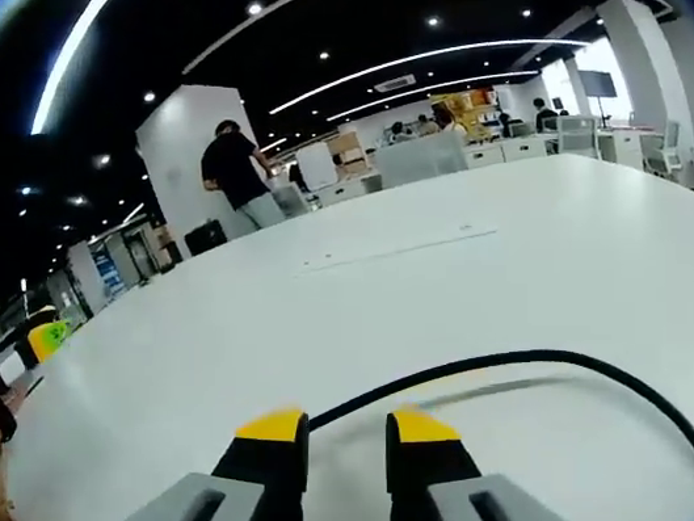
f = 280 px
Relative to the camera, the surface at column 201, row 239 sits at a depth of 8.0 feet.
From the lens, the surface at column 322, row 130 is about 16.7 feet away.
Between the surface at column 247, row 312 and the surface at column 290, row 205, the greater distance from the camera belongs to the surface at column 290, row 205.
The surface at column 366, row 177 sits 7.3 feet from the camera.
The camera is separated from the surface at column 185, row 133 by 7.7 feet.
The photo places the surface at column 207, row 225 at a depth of 8.0 feet.
